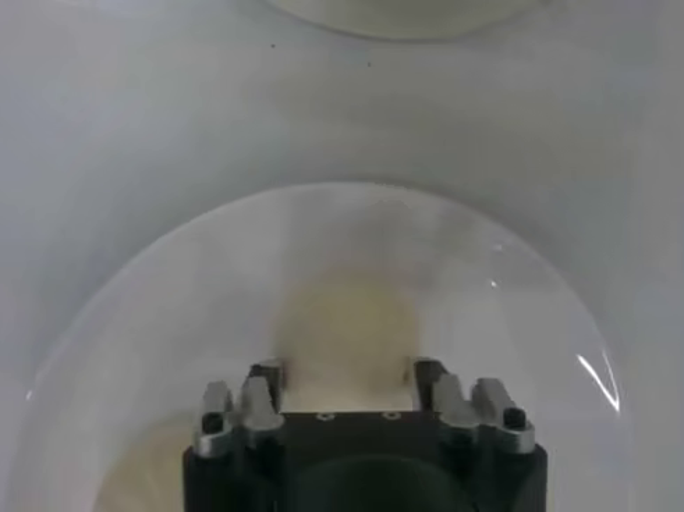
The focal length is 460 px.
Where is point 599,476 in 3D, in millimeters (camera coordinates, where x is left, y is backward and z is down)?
(-145, -260, 125)

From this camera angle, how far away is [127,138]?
220 millimetres

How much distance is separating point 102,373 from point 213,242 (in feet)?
0.27

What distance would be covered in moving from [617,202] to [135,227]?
0.26 m

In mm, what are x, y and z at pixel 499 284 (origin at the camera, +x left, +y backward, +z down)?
(-82, -242, 15)

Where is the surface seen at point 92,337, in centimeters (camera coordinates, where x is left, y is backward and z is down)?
(11.6, -20.8, 3.8)

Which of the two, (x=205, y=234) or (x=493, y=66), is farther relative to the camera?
(x=493, y=66)

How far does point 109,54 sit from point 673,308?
34.0cm

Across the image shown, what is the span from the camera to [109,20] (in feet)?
0.72

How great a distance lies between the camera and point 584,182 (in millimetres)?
264

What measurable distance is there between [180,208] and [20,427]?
0.13 meters

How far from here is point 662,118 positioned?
0.897 ft

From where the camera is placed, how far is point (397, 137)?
244 mm

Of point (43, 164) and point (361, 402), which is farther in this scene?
point (361, 402)

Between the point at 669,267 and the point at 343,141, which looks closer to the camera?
the point at 343,141

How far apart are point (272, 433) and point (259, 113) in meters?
0.15

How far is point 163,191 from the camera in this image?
223 millimetres

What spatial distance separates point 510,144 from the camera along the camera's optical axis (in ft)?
0.84

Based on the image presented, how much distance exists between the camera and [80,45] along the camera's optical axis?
21.7 cm

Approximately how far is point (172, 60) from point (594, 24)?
233 millimetres

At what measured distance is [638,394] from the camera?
0.27m
